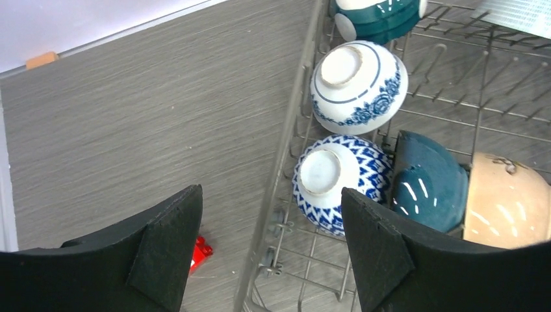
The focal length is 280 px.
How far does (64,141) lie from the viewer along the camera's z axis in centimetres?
43.6

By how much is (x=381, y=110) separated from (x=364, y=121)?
0.020m

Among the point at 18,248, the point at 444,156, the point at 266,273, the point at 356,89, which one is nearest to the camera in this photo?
the point at 444,156

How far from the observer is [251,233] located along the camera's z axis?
382 mm

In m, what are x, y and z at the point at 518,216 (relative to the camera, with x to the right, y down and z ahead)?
(0.217, 0.052, 0.247)

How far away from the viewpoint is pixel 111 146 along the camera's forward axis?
0.428 m

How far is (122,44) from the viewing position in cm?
46.7

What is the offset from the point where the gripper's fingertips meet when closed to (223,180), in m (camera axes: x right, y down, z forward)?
(-0.071, 0.014, 0.253)

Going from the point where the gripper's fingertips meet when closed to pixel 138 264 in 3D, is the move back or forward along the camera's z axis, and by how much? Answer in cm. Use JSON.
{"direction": "back", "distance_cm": 7.1}

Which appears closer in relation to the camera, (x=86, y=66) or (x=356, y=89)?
(x=356, y=89)

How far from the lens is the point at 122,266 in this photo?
0.230 ft

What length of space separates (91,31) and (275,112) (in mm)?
344

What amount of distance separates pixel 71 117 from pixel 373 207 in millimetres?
504

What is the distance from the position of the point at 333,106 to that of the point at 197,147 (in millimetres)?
213

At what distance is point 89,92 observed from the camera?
1.482 feet

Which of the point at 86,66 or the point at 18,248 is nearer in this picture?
the point at 18,248

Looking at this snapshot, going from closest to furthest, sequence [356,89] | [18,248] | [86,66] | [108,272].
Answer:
[108,272] < [356,89] < [18,248] < [86,66]

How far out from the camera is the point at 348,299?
0.357 metres

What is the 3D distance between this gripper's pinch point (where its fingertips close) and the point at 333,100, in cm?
19.0

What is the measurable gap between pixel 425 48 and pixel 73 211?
57.8 cm

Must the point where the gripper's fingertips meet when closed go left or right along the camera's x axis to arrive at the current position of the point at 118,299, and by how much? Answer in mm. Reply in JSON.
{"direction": "left", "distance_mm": 36}

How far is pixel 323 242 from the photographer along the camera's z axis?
1.227 ft

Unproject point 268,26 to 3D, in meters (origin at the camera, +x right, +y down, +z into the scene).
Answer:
(-0.012, -0.211, 0.451)

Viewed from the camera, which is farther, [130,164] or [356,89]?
[130,164]

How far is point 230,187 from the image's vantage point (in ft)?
1.311

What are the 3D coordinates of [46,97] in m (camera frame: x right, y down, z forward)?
(-0.377, -0.100, 0.457)

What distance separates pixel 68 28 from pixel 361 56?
0.465 metres
